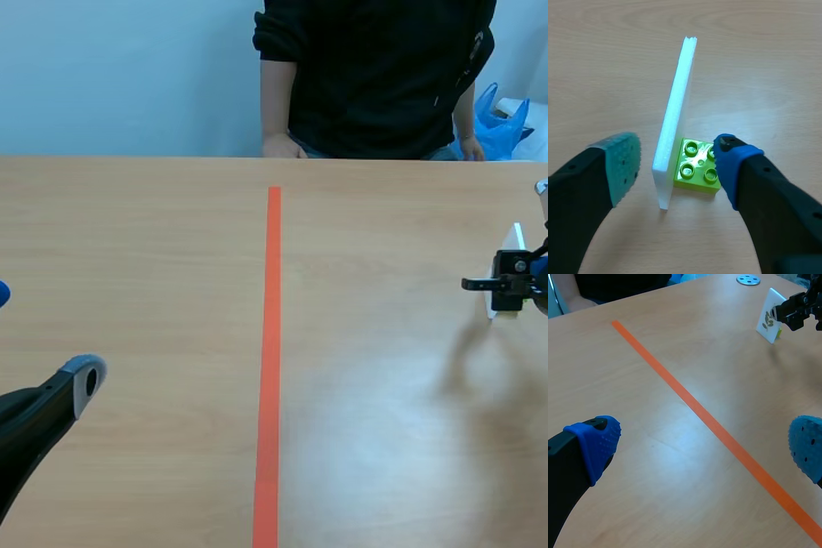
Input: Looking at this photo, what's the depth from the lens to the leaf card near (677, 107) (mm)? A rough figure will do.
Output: I'd say 98 mm.
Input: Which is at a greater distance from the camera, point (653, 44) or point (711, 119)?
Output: Point (653, 44).
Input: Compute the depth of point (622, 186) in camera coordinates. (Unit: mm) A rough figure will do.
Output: Its depth is about 99 mm.
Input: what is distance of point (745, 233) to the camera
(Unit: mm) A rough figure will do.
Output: 168 mm.
